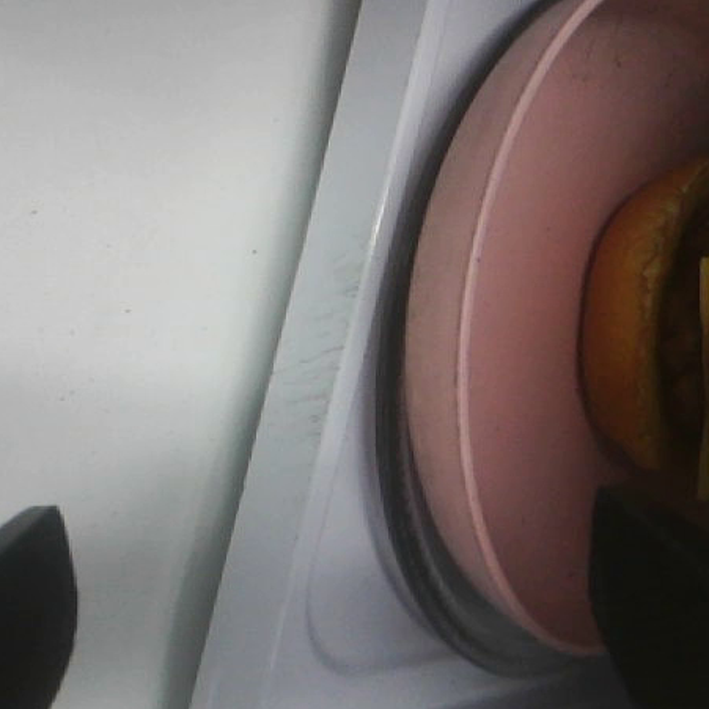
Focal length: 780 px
Query: Pulling the pink plate at (615, 88) to centre it in the picture: is the leading edge its left or right side?
Result: left
Query: Measuring x from the photo's centre, increasing to the left, is the burger at (703, 329)'s horizontal error negative or positive?
Result: negative
